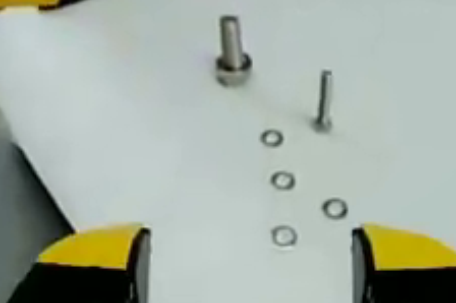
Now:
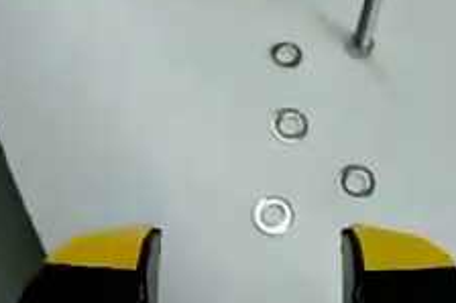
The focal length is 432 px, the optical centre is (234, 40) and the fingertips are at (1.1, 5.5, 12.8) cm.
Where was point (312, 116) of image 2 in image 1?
[297, 174]
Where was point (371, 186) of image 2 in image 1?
[344, 210]
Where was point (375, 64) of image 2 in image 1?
[339, 135]
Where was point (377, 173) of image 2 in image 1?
[348, 202]
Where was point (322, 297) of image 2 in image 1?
[327, 300]
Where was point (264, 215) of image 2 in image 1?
[275, 239]
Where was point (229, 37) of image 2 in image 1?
[224, 132]
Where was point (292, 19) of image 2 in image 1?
[273, 114]
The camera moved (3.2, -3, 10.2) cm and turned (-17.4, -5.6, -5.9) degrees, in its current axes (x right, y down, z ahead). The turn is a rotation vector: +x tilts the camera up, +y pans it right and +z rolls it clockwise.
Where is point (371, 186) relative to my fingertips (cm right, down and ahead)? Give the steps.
In image 1: (344, 210)
Lens distortion: too large to triangulate
Depth ≈ 19.3 cm
Right of the camera ≈ 6.6 cm
Down from the camera ≈ 7.0 cm
Offset = (right, down, depth) − fingertips = (6.6, 7.0, 19.3) − (1.1, 5.5, 12.8) = (5.5, 1.5, 6.5) cm
Between the fingers? no
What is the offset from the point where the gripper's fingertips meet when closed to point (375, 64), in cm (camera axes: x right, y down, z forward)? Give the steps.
In image 1: (339, 135)
Lens distortion: too large to triangulate
Depth ≈ 23.7 cm
Right of the camera ≈ 8.1 cm
Down from the camera ≈ 1.3 cm
Offset = (right, down, depth) − fingertips = (8.1, 1.3, 23.7) − (1.1, 5.5, 12.8) = (7.0, -4.2, 10.9) cm
Between the fingers? no
